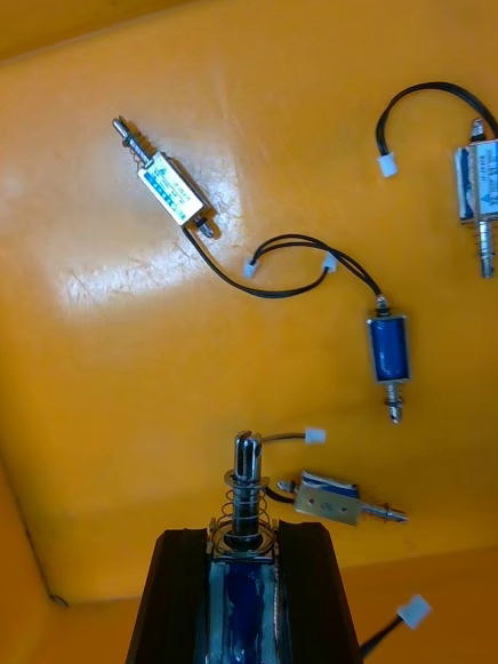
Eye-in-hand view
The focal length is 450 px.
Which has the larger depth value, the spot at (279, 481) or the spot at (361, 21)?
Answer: The spot at (279, 481).
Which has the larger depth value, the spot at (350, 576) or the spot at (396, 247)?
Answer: The spot at (350, 576).
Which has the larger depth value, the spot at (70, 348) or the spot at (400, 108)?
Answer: The spot at (70, 348).
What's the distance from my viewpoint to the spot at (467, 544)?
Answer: 9 in.
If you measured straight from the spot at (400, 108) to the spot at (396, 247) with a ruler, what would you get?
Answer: 2 in.
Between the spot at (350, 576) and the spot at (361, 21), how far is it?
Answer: 10 in.
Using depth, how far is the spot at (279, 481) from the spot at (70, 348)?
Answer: 5 in.
